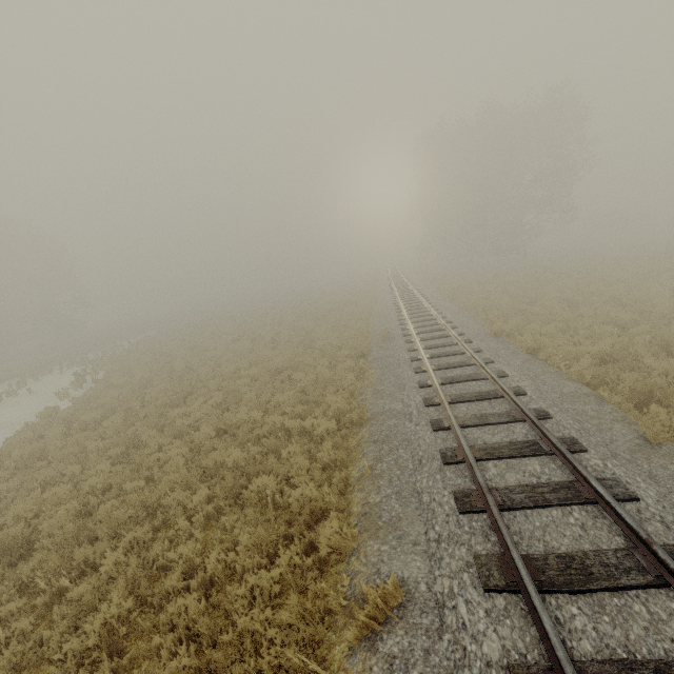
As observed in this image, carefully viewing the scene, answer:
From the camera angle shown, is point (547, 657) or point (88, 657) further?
point (88, 657)

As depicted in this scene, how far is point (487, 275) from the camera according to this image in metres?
32.2

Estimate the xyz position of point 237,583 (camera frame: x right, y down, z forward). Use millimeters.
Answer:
(-1479, 3670, 5008)

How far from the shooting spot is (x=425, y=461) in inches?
261

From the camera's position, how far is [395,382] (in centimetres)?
1104

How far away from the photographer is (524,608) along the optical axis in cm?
376

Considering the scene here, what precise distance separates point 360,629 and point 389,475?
2823 mm

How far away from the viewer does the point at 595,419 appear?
711 cm

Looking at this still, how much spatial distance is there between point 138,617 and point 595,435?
838 cm

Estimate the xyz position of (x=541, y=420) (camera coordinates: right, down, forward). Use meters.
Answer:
(4.36, 1.78, 7.18)

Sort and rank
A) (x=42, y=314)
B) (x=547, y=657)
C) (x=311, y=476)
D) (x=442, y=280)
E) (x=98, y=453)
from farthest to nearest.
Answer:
(x=42, y=314), (x=442, y=280), (x=98, y=453), (x=311, y=476), (x=547, y=657)

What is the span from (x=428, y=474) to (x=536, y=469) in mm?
1828

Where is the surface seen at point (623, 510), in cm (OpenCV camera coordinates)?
(379, 229, 445)

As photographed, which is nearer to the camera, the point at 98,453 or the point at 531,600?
the point at 531,600

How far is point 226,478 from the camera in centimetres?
734

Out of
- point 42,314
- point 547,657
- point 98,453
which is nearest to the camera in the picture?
point 547,657

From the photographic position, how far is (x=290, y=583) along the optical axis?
5.36 m

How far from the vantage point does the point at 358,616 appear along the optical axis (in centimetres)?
402

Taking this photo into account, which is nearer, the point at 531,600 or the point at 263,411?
the point at 531,600
